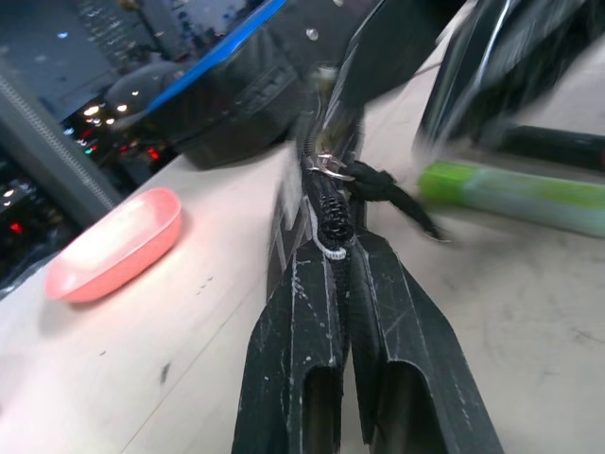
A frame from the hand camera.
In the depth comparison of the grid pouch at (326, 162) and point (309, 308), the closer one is point (309, 308).
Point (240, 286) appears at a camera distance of 0.267 m.
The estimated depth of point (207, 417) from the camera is 0.188 m.
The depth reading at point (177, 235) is 0.357 m.
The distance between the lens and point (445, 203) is 0.230 m.
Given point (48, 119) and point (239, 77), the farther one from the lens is point (48, 119).
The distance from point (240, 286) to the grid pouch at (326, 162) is 0.182 m.
